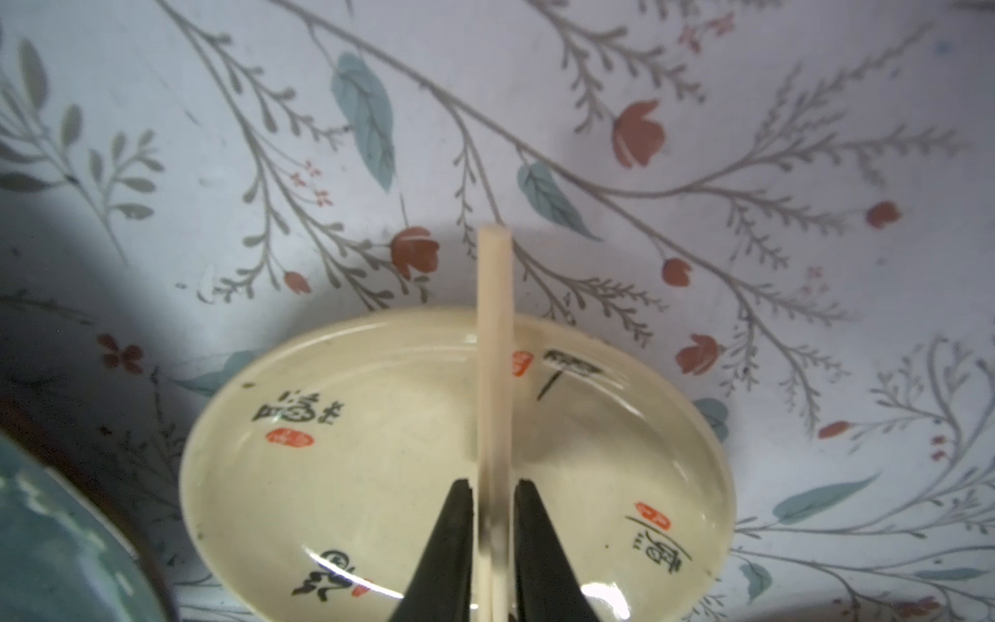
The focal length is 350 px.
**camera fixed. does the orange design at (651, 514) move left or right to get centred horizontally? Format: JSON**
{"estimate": "left"}

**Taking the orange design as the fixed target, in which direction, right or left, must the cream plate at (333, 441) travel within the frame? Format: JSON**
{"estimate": "right"}

